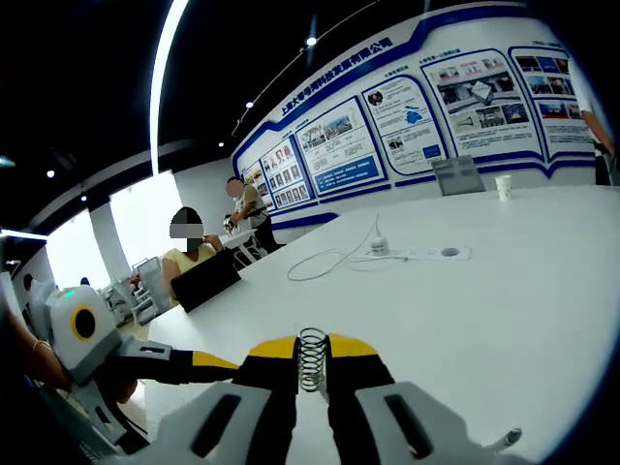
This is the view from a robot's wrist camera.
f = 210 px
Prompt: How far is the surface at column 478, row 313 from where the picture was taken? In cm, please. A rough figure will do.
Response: Roughly 18 centimeters.

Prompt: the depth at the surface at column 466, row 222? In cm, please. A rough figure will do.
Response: Roughly 45 centimeters.

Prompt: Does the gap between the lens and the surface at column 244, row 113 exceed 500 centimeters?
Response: Nope.

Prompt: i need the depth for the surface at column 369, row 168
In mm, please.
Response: Roughly 2247 millimeters.

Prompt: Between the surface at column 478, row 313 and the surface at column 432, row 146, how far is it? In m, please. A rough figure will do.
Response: Roughly 1.99 meters.

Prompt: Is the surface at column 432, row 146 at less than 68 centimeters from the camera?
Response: Nope.

